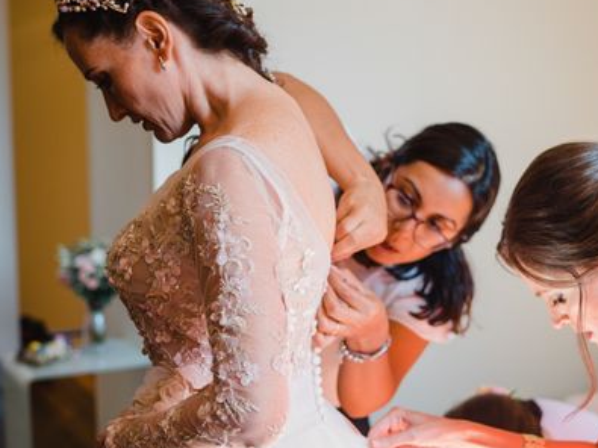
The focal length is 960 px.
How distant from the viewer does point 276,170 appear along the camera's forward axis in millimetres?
1129

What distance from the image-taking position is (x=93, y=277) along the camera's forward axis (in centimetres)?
322

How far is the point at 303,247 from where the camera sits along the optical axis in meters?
1.15

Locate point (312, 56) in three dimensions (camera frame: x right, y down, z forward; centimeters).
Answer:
(4, -49, 286)

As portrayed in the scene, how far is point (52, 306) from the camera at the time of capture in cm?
598

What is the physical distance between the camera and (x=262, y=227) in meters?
1.06

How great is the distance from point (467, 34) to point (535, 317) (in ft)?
3.44

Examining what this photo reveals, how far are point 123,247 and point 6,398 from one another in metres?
2.28

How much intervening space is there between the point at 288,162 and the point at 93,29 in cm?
30

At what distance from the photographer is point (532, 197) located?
1.16 meters

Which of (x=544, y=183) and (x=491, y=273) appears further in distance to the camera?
(x=491, y=273)

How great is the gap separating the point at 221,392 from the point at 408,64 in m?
2.14

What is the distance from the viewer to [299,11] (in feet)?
9.26

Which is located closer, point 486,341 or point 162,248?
point 162,248

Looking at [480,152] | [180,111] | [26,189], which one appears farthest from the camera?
[26,189]

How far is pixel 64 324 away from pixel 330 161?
15.5 feet

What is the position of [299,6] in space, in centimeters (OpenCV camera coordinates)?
(0, -63, 282)

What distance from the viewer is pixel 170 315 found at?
123 cm

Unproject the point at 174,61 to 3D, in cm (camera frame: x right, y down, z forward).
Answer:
(-16, -21, 123)

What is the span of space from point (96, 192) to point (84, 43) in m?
2.13

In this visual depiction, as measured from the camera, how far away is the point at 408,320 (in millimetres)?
2110

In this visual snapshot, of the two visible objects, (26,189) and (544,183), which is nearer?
(544,183)

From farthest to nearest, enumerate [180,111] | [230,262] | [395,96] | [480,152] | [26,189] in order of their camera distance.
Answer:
1. [26,189]
2. [395,96]
3. [480,152]
4. [180,111]
5. [230,262]
